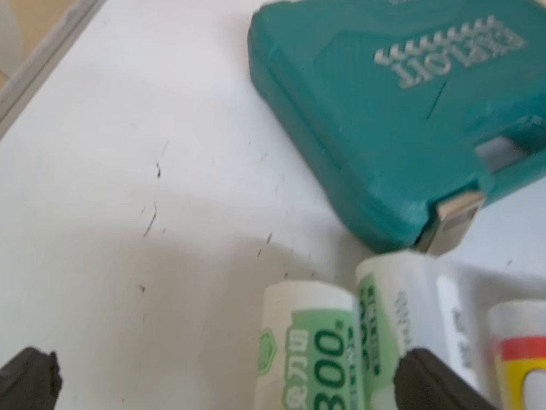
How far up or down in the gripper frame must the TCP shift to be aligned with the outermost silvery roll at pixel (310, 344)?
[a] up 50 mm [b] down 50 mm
[b] down 50 mm
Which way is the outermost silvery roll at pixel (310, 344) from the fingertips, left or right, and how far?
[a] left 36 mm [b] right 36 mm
[b] right 36 mm
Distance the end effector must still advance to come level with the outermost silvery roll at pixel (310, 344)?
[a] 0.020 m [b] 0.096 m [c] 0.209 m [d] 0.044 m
[d] 0.044 m
